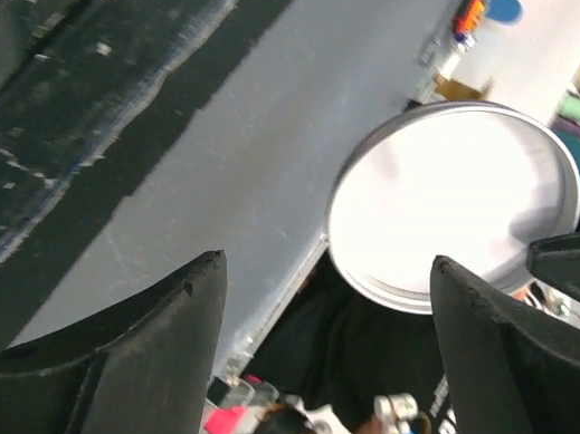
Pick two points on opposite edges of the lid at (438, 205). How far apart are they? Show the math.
Physical span ≈ 8.6 cm
Edges: (328, 235), (576, 169)
Apparent span = √((576 − 328)² + (235 − 169)²) = 257 px
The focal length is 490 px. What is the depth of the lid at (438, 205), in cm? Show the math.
Distance = focal length × physical span / apparent span = 490 × 8.6 / 257 = 16.4 cm
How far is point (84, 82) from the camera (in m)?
0.268
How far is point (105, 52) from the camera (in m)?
0.271
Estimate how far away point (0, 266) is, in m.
0.274
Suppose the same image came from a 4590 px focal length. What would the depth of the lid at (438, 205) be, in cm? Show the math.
Distance = focal length × physical span / apparent span = 4590 × 8.6 / 257 = 153.6 cm
